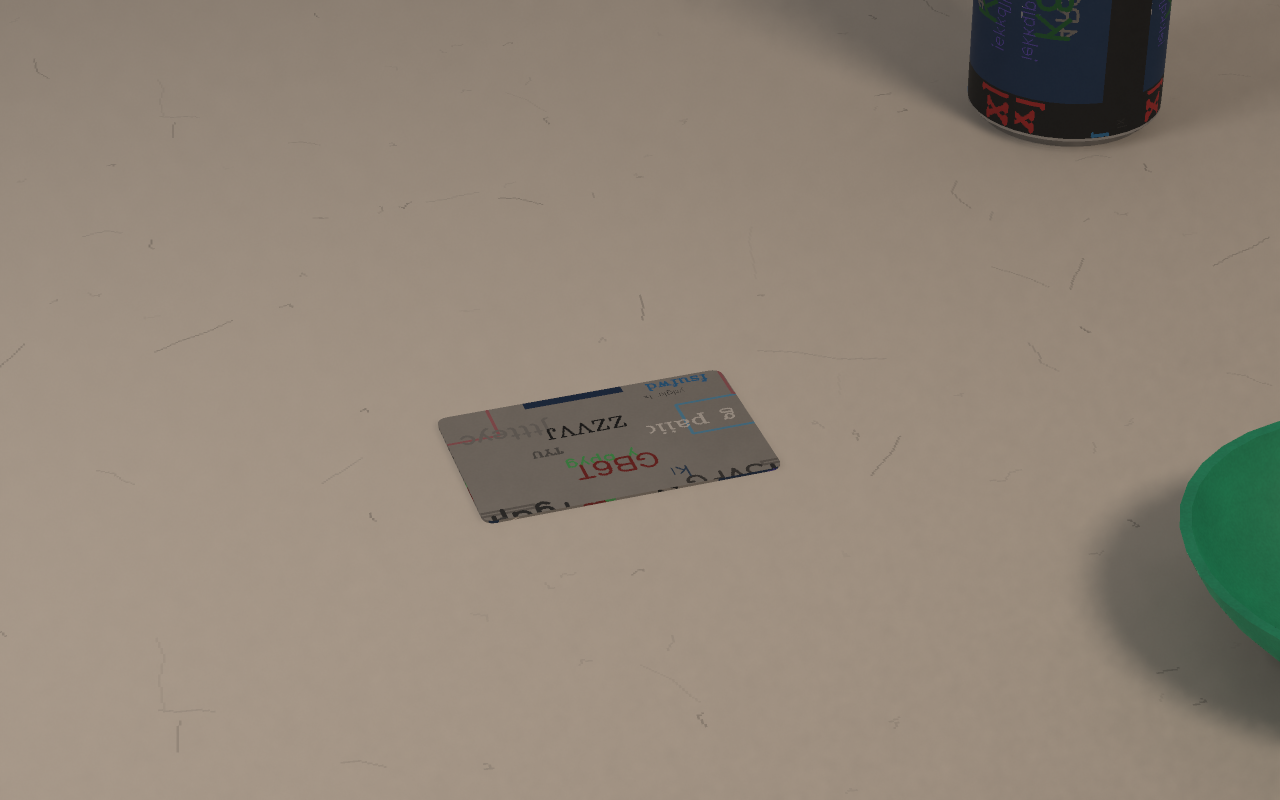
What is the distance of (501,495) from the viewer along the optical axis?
756mm

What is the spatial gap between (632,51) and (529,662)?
0.356 m

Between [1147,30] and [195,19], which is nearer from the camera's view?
[1147,30]

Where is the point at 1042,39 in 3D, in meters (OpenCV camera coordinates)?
(0.132, -0.118, 0.906)

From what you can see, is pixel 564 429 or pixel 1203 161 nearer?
pixel 564 429

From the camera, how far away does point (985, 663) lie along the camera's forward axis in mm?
693

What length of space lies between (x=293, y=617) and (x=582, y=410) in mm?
121

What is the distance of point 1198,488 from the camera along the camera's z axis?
2.314ft

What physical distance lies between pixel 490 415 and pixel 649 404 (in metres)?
0.046

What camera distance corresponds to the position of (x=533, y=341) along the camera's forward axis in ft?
2.707

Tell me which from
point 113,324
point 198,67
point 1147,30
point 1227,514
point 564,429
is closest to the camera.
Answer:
point 1227,514

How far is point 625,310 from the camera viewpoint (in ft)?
2.756

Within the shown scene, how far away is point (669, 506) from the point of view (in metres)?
0.752

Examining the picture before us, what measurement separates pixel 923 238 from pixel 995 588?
18.6 centimetres

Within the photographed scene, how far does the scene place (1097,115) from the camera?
91.8cm

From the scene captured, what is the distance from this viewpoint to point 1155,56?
3.017 ft

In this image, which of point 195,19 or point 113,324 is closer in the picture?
point 113,324

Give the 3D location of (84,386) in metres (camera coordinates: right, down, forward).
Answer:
(-0.162, -0.004, 0.806)

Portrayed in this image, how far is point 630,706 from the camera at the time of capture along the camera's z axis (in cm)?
68.0

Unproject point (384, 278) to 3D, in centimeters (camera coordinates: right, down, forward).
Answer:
(-7.9, -3.8, 85.7)

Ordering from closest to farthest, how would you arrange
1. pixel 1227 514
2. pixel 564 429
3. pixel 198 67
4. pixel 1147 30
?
1. pixel 1227 514
2. pixel 564 429
3. pixel 1147 30
4. pixel 198 67

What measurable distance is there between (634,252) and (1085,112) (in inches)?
6.48

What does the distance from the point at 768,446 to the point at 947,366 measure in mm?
69
